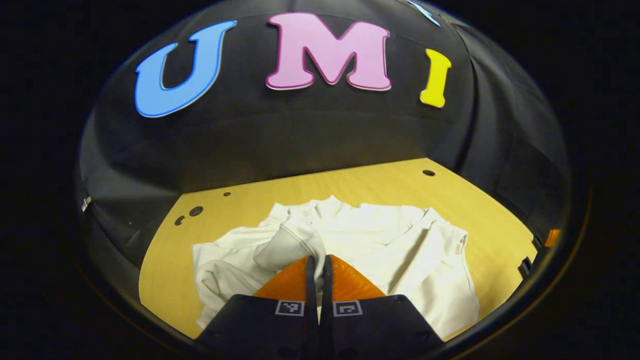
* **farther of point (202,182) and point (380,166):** Point (380,166).
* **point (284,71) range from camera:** 13 inches.
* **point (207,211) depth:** 17 inches.
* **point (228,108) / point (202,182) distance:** 12 inches.
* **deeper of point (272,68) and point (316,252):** Point (272,68).
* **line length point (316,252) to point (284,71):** 17 inches.
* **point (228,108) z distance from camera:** 14 inches.
